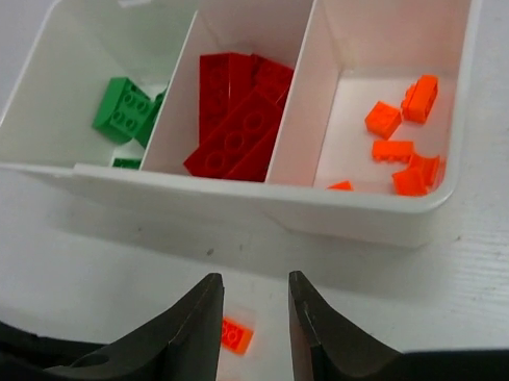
For a vector drawn from the green lego @ 125,109 to the small orange plastic brick @ 384,120 in image coordinates, does its horizontal component point left or right? -> right
Reading the picture like a line of English text, which of the small orange plastic brick @ 384,120 or the green lego @ 125,109 would you reach first? -> the green lego
